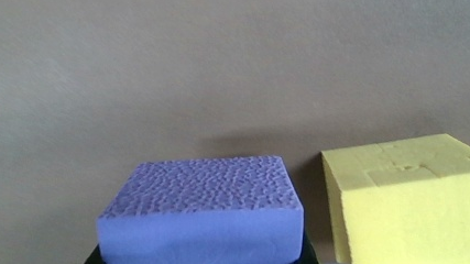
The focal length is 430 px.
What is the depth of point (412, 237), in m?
0.153
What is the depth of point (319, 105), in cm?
21.2
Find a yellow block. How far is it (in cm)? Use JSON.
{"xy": [423, 207], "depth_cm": 15.2}
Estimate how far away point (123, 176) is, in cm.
22.3
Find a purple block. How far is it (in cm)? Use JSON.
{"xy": [200, 235], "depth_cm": 12.2}
